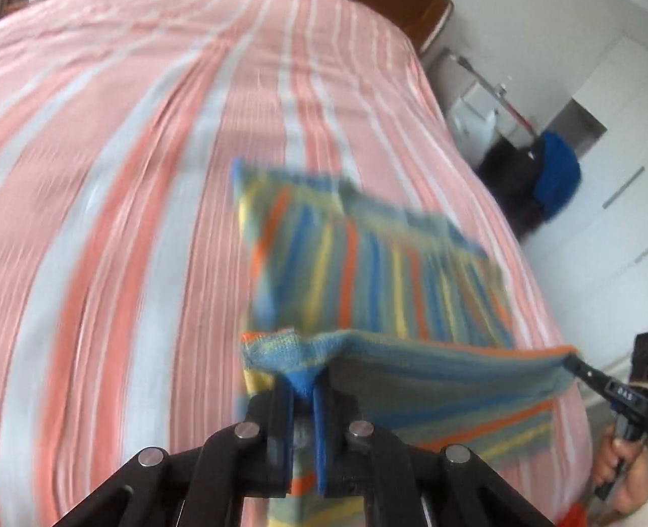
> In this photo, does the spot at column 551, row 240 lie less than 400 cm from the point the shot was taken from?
yes
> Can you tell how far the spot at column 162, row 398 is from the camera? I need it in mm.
154 mm
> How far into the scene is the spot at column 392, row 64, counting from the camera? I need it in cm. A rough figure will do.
117 cm
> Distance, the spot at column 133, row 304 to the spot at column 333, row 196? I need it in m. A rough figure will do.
0.24 m
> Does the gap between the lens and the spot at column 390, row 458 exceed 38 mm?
yes
